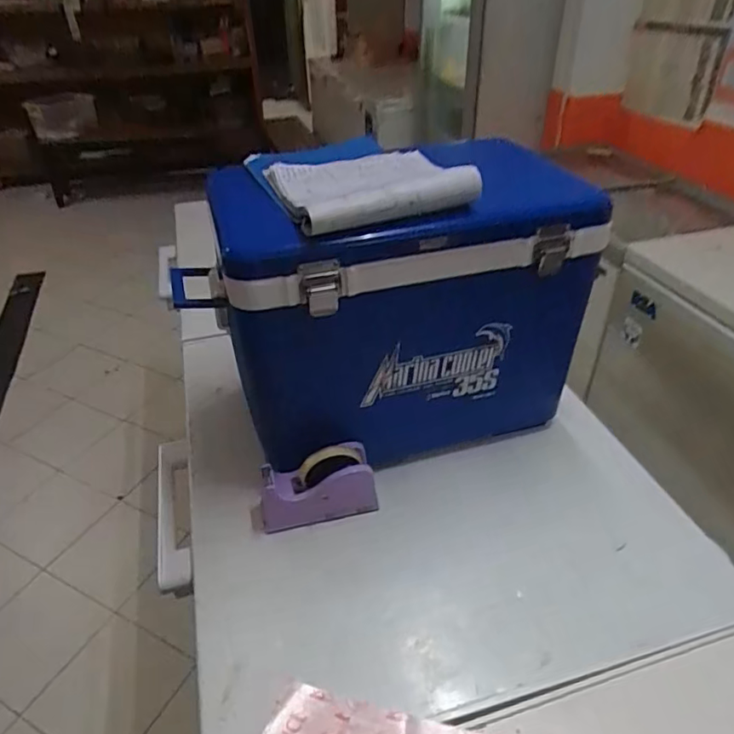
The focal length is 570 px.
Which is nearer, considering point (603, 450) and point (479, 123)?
point (603, 450)

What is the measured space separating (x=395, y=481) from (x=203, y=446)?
0.552 m

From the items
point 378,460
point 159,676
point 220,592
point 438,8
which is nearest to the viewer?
point 220,592

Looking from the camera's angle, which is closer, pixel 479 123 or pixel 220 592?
pixel 220 592

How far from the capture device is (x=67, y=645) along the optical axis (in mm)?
1585

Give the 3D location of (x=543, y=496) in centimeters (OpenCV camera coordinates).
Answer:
(25.1, 18.4, 81.3)

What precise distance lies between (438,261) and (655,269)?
98.9 centimetres

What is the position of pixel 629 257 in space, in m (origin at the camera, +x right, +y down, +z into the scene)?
(0.674, -0.281, 1.465)

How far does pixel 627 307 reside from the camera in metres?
1.527

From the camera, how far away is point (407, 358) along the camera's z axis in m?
0.743

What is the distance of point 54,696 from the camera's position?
1.479 m

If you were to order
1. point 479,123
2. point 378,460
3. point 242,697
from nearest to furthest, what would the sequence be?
1. point 242,697
2. point 378,460
3. point 479,123

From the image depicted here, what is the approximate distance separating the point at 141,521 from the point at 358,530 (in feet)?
4.745

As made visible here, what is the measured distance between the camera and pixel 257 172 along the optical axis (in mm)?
814

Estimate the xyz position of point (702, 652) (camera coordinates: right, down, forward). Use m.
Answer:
(0.377, 0.320, 0.641)

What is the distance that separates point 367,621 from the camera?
0.681 metres

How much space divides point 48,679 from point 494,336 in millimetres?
1531

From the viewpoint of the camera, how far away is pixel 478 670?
24.84 inches

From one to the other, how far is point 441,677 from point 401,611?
8.6cm

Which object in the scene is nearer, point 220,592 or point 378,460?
point 220,592

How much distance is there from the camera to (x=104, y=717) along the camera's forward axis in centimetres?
144.4

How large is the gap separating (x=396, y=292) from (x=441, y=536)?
1.098 ft

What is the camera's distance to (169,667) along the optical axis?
154.4cm
